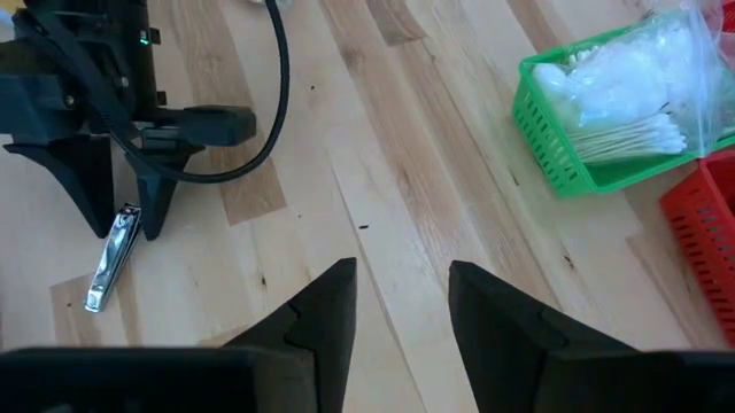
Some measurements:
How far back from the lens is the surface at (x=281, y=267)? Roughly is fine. ~11 in
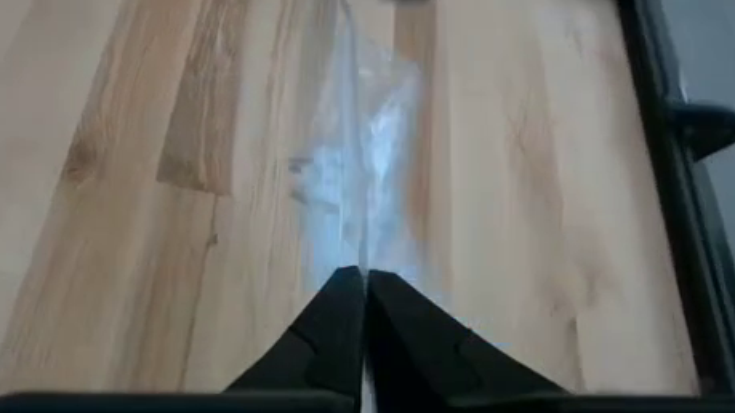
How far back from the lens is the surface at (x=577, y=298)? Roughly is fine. ~14 in
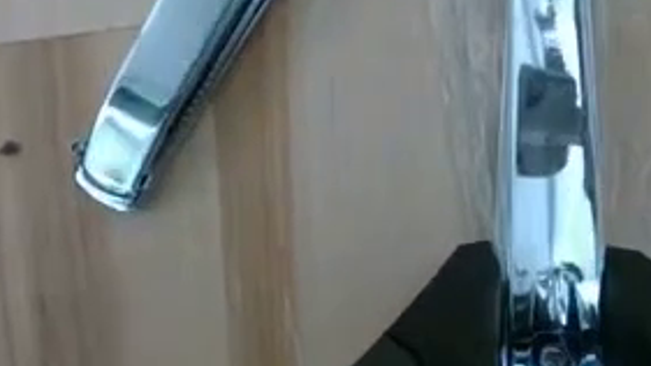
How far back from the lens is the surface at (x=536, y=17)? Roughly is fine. ~4 in
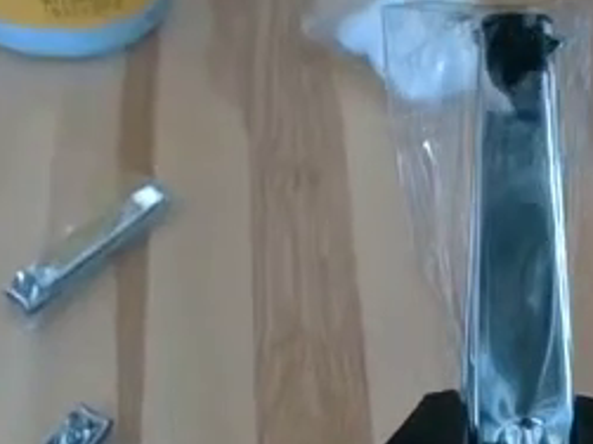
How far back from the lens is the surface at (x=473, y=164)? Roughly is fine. ~4 in
